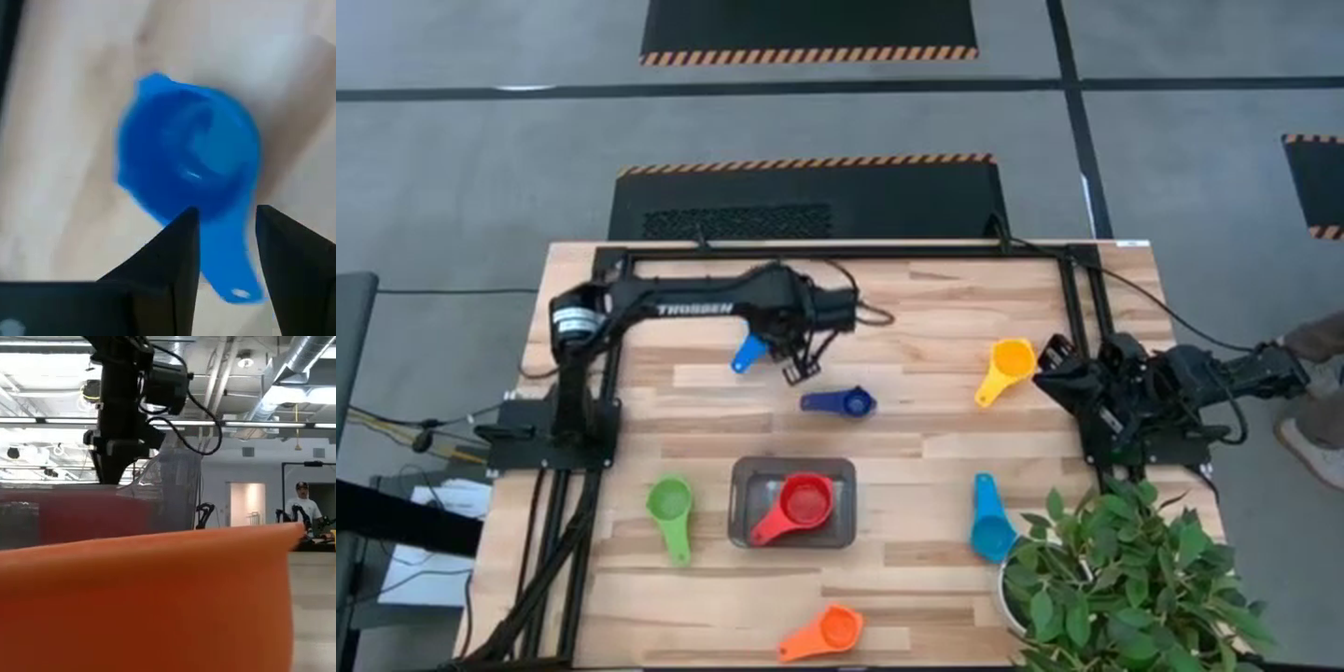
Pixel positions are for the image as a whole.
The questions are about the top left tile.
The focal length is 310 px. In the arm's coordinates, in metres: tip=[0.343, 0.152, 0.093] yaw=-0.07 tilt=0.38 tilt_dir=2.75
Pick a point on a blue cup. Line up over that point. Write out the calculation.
Blue cup: pixel (190, 162)
Where the gripper would land: (269, 161)
Error right in the image ≈ -0.051 m
Error up in the image ≈ -0.003 m
Image right, in the arm's axes = (cos(yaw), sin(yaw)) = (cos(-0.07), sin(-0.07)) = (0.998, -0.070)
Image up, in the arm's axes = (-sin(yaw), cos(yaw)) = (0.070, 0.998)
Move = error right × image right + error up × image up = -0.051 × (0.998, -0.070) + (-0.003) × (0.070, 0.998) = (-0.051, 0.001) m
New position = tip + move = (0.343, 0.152) + (-0.051, 0.001) = (0.292, 0.153) m
Distance to move = √((-0.051)² + 0.001²) = 0.051 m
Already lined up (within 0.02 m)? 0.051 ≥ 0.02, so no
